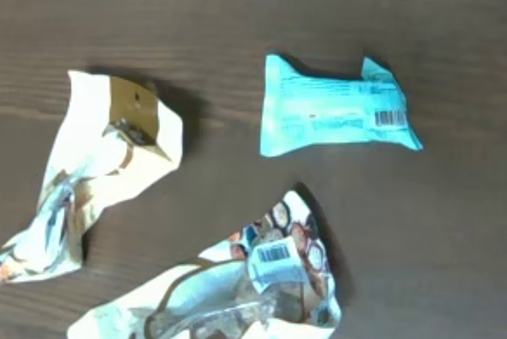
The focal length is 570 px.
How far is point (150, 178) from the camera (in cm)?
48.7
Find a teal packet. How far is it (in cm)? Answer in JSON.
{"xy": [322, 110], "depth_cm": 44.2}
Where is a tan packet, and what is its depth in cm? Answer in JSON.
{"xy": [117, 143], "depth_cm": 47.6}
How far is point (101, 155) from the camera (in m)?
0.479
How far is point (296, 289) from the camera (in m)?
0.403
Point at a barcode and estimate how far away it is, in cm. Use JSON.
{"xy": [391, 117], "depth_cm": 42.7}
